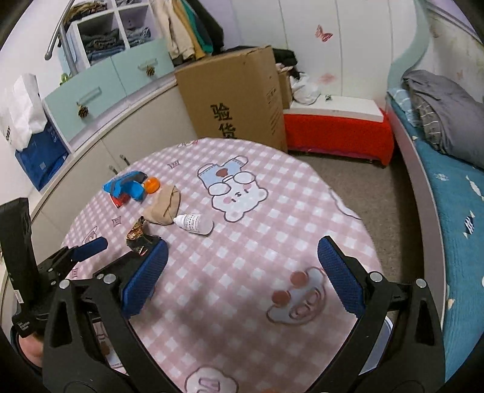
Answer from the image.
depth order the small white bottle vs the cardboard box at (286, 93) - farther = the cardboard box
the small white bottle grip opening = 0.023 metres
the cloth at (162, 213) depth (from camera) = 0.237 metres
